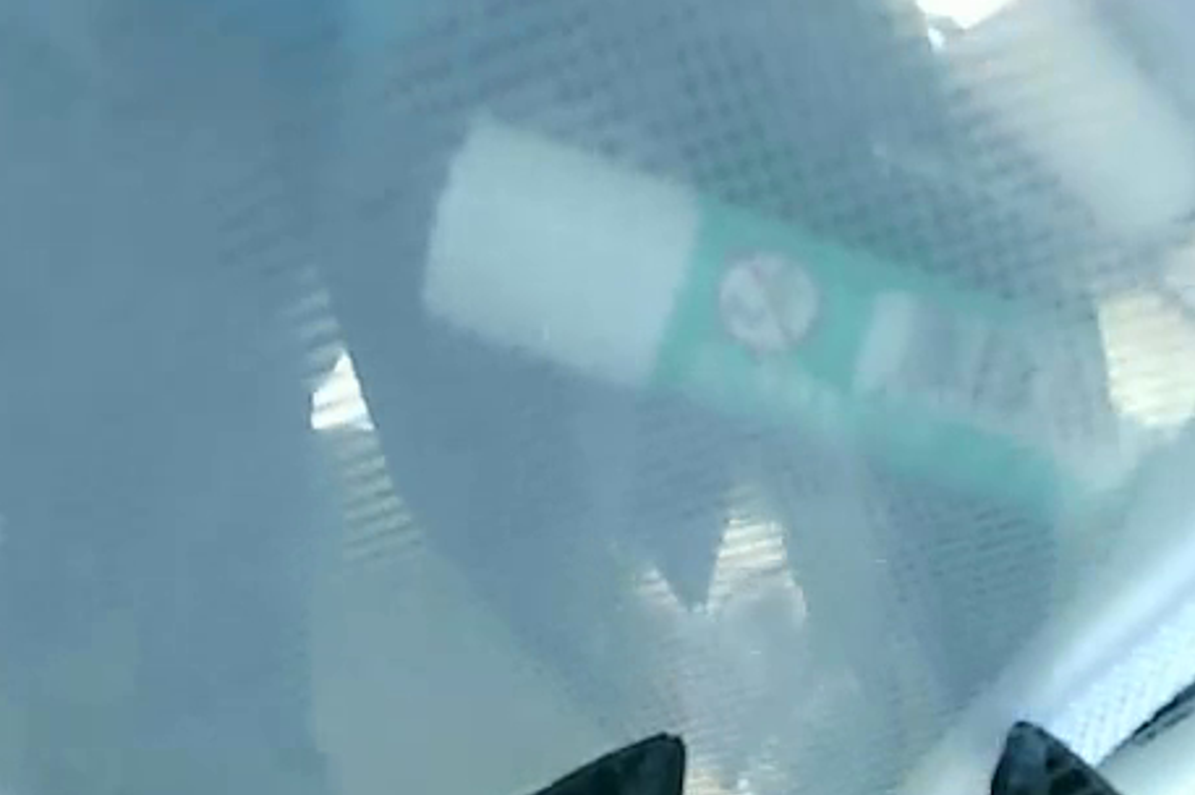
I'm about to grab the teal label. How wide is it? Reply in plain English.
A gripper closing on the teal label needs an opening of about 0.020 meters.
